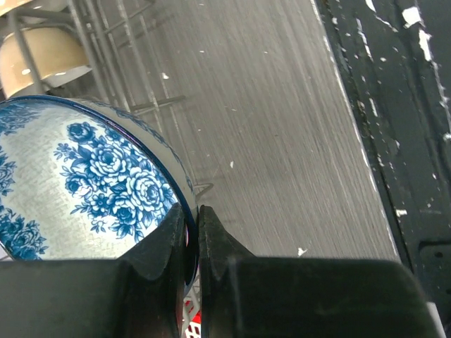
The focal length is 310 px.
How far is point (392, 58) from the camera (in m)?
0.263
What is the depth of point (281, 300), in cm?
3.1
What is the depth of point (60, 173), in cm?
17.7
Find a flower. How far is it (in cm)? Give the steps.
Location: (80, 130)
Endpoints: (68, 134), (94, 131)
Size in the image = sqrt((94 - 68)^2 + (134 - 131)^2) = 26 px
Actual size ≈ 1.4 cm
Depth = focal length * actual size / size in the image = 310 * 1.4 / 26 = 16.7 cm
